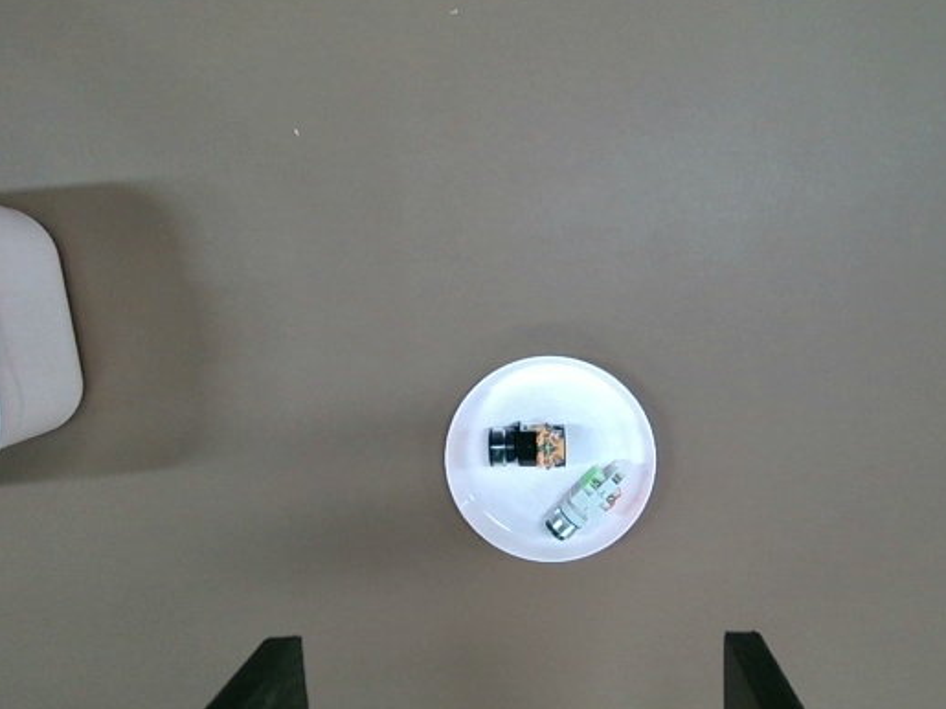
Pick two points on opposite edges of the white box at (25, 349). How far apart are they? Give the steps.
True size ~ 18.6 cm
Edge pixels: (25, 217), (25, 439)
Size in the image = 439 - 217 = 222 px
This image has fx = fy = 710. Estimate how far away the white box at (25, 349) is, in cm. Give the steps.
Depth = focal length * true size / size in the image = 710 * 18.6 / 222 = 59.5 cm
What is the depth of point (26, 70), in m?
0.60
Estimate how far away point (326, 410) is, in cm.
63.9
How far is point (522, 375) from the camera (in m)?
0.62
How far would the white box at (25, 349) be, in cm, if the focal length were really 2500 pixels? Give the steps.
Depth = focal length * true size / size in the image = 2500 * 18.6 / 222 = 209.5 cm
